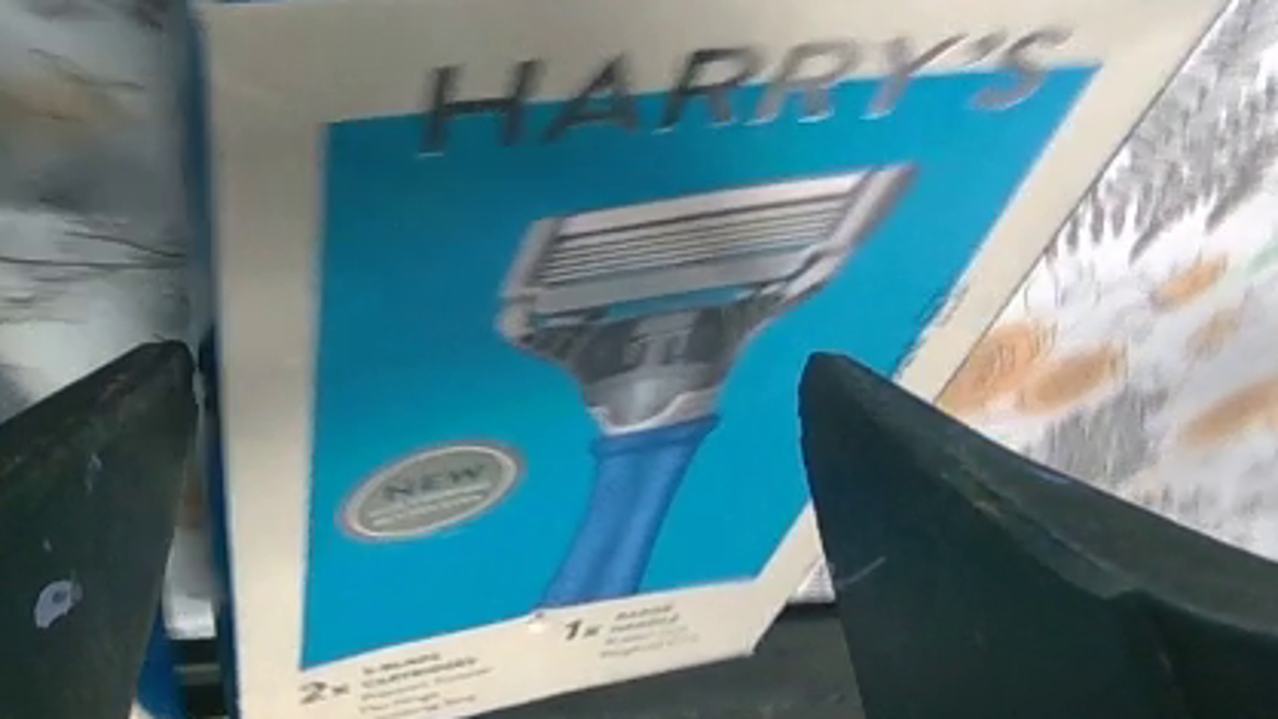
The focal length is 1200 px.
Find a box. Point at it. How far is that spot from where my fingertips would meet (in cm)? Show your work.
Where the fingertips would meet: at (493, 376), depth ~ 14.9 cm
Box: at (668, 74), depth ~ 11.3 cm
Forward = object depth - fingertip depth = 11.3 - 14.9 = -3.6 cm
Right of the fingertips ~ 1.7 cm
Down from the fingertips ~ -3.3 cm
Total distance = sqrt(forward**2 + right**2 + down**2) = sqrt((-3.6)**2 + 1.7**2 + (-3.3)**2) = 5.2 cm
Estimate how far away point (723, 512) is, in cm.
20.1
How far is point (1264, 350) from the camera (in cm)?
33.9
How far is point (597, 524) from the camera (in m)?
0.19
